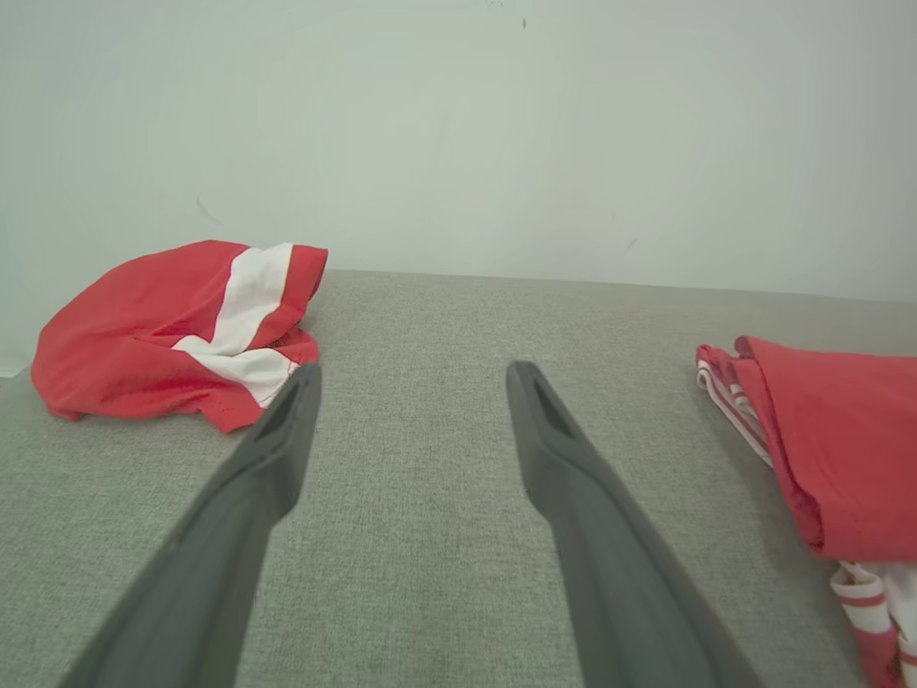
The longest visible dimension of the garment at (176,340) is 19.3 cm.
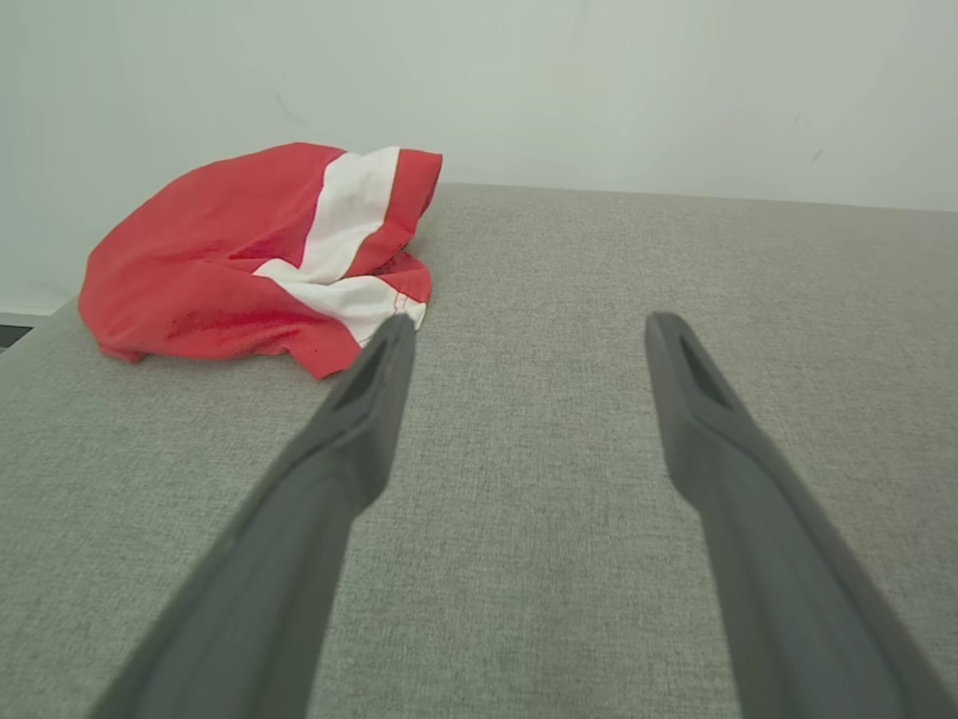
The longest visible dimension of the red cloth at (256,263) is 19.1 cm.
